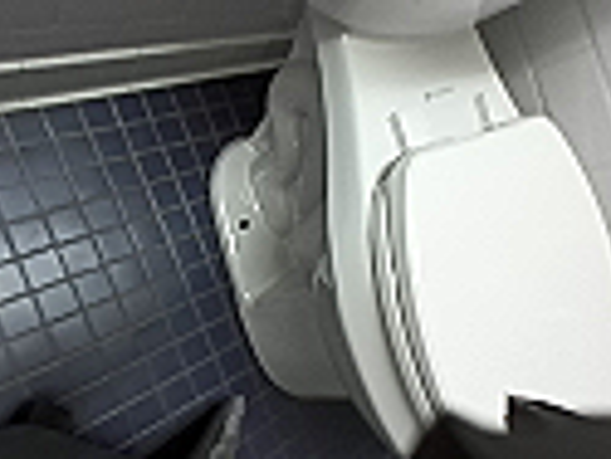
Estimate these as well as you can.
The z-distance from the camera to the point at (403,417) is 41 cm.
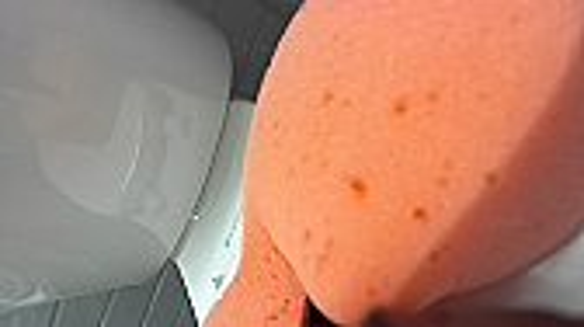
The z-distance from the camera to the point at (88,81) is 24 cm.
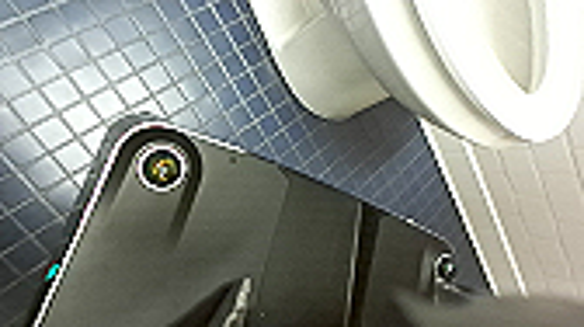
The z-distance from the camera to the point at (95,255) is 33 cm.
